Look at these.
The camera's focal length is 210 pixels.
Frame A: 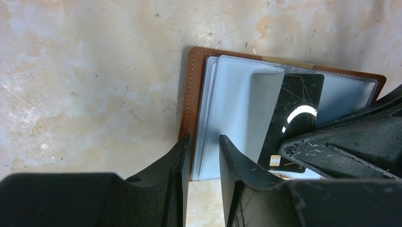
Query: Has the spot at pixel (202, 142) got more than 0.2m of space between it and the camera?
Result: Nope
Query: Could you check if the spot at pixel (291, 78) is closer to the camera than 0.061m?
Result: Nope
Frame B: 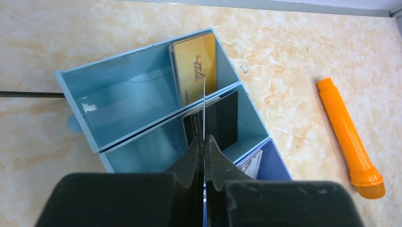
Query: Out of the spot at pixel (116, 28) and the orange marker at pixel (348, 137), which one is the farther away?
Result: orange marker at pixel (348, 137)
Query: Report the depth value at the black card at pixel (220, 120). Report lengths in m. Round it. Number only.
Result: 0.24
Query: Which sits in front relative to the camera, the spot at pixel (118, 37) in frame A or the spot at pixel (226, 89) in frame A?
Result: spot at pixel (118, 37) in frame A
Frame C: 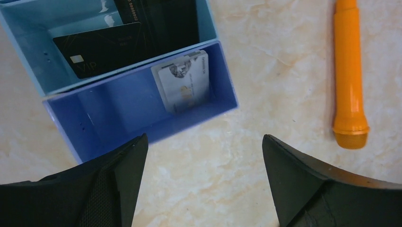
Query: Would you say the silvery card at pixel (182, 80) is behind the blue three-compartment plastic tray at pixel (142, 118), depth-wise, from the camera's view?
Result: Nope
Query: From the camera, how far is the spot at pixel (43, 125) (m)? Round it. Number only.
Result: 0.24
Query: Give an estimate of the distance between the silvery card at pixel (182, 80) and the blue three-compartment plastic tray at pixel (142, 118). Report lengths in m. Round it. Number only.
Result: 0.08
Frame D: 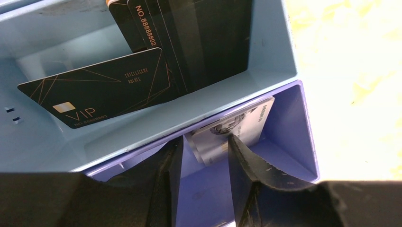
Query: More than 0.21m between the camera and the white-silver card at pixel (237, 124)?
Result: Nope
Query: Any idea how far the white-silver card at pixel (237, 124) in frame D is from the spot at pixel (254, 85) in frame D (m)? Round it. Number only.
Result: 0.03
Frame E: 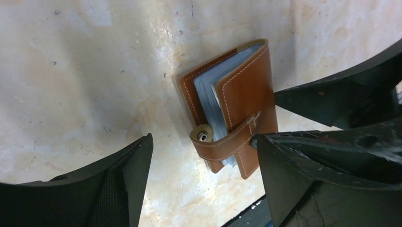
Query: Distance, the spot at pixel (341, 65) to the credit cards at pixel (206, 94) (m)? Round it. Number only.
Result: 0.22
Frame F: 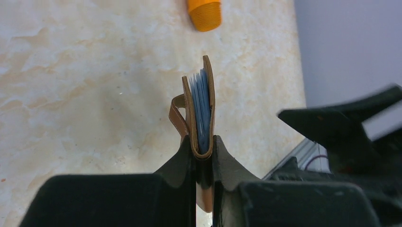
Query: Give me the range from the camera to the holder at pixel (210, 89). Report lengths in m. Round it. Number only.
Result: 0.13
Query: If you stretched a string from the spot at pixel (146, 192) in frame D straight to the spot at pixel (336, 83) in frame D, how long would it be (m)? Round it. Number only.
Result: 0.22
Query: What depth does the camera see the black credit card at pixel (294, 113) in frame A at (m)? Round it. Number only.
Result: 0.16
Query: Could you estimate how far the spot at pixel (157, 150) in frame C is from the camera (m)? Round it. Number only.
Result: 0.28
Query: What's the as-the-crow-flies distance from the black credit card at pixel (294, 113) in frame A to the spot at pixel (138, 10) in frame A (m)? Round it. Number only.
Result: 0.13
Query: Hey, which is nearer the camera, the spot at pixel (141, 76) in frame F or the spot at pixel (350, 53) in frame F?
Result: spot at pixel (141, 76) in frame F
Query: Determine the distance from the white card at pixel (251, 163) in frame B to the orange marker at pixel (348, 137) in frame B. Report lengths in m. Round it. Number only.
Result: 0.25
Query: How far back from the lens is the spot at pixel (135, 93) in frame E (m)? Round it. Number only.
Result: 0.14
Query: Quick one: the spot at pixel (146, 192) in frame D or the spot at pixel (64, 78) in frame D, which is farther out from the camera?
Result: spot at pixel (64, 78) in frame D
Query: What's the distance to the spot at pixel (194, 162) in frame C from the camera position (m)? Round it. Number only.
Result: 0.30
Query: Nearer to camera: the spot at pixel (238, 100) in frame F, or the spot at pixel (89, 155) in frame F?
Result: spot at pixel (89, 155) in frame F
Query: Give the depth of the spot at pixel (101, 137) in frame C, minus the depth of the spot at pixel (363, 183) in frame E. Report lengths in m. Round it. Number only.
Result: 0.19
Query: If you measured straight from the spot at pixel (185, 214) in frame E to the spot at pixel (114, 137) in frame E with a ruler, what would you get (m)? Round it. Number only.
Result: 0.12
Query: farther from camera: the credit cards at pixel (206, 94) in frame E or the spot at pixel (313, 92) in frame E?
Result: spot at pixel (313, 92) in frame E
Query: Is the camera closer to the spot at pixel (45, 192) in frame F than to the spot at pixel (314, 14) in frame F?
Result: Yep
